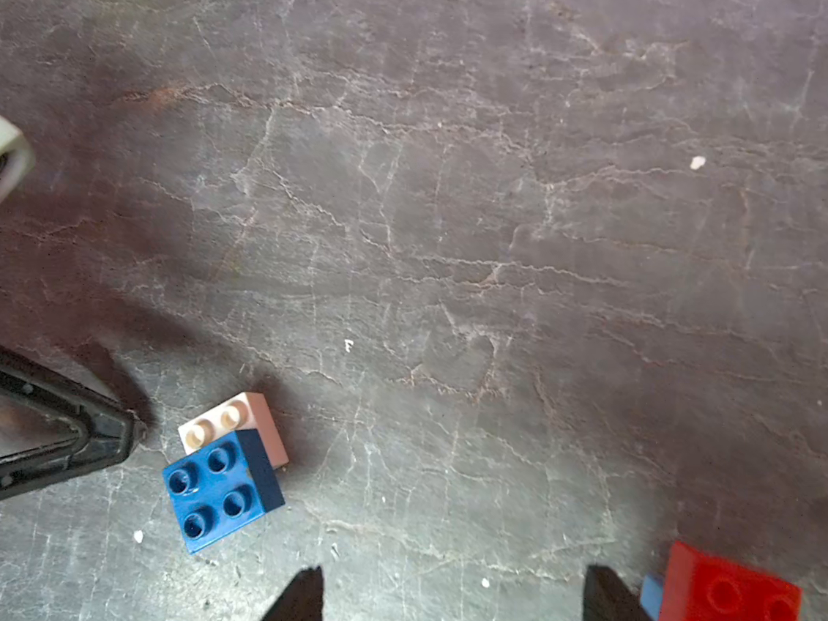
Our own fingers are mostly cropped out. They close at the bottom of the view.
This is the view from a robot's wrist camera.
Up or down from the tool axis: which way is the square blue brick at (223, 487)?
Down
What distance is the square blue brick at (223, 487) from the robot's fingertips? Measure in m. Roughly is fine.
Around 0.12 m
